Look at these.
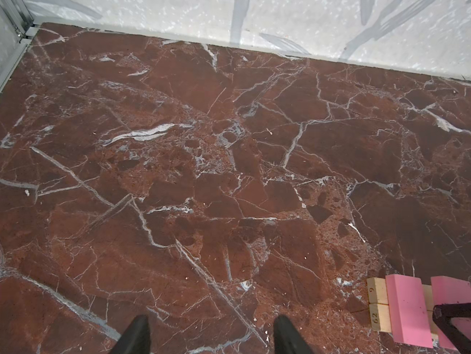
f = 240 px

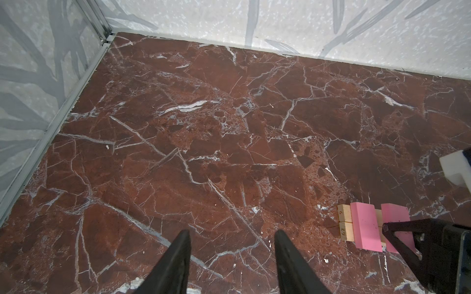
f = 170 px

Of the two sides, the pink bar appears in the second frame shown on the right.
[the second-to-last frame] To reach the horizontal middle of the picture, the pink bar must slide left.
